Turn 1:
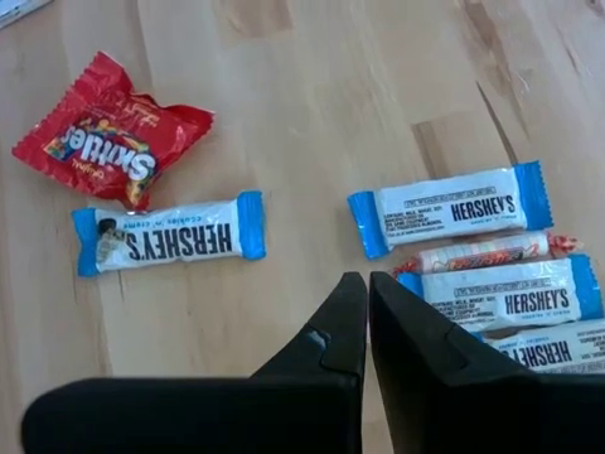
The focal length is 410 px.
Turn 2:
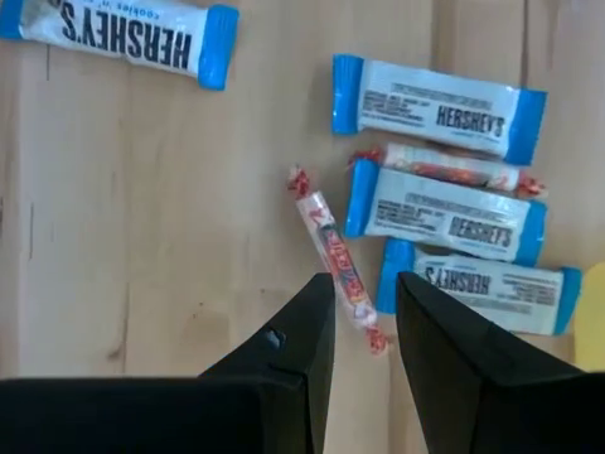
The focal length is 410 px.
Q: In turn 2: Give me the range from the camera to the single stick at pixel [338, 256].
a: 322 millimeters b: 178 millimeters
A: b
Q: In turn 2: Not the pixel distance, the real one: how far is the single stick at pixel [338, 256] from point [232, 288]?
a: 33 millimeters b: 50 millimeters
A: b
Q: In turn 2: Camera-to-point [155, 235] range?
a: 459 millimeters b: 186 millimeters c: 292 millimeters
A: b
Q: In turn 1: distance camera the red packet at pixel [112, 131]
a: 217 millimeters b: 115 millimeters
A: a
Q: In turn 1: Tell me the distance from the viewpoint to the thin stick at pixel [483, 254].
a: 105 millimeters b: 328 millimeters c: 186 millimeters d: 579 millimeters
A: c
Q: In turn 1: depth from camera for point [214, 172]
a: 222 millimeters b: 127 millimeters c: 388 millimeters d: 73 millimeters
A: a
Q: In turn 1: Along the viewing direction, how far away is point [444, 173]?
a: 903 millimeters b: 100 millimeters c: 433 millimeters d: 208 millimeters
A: d
